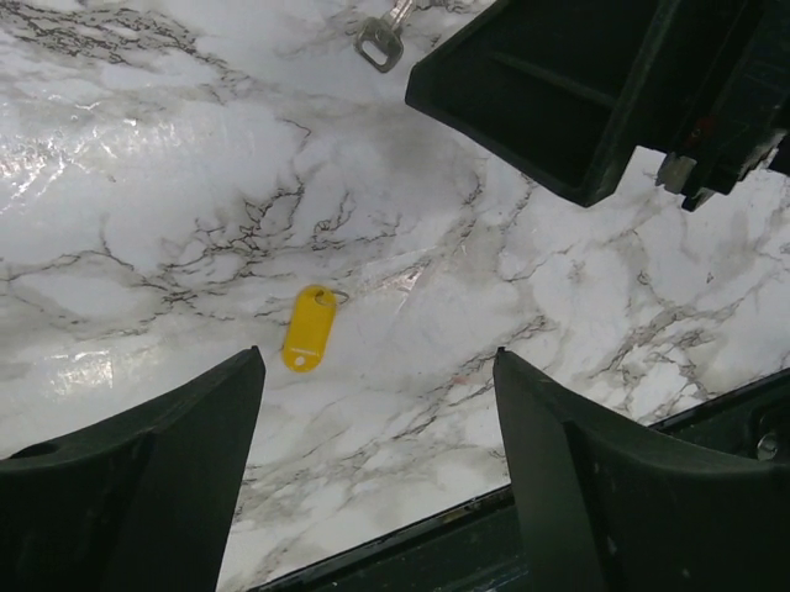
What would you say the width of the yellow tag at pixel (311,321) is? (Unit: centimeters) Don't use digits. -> two centimetres
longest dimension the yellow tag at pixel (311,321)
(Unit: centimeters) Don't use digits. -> five centimetres
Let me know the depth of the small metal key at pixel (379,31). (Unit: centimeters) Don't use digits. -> twenty-four centimetres
